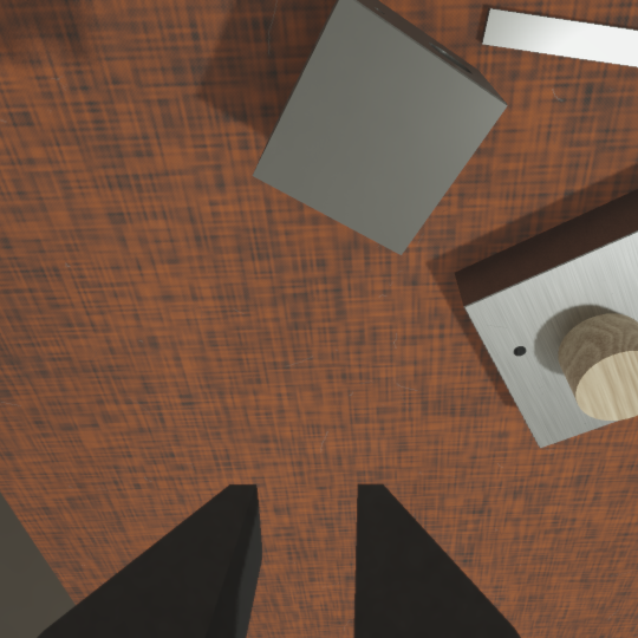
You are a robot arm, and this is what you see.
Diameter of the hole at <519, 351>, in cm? roughly 0.7 cm
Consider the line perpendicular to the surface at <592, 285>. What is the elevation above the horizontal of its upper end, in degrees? roughly 90°
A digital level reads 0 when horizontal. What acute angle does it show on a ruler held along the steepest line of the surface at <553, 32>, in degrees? roughly 0°
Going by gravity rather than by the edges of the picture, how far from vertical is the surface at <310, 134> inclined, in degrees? roughly 90°
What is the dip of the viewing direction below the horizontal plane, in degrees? roughly 55°
